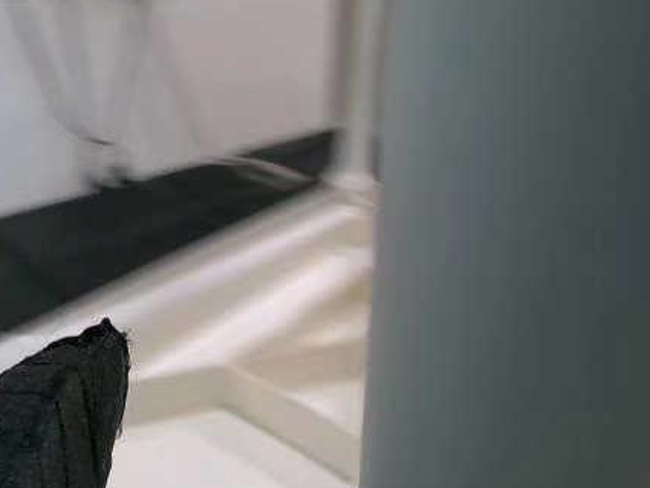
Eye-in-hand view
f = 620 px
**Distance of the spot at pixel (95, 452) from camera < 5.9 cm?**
no

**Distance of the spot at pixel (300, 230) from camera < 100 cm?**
yes

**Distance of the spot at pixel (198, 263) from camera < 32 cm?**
no

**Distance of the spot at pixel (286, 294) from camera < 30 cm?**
no

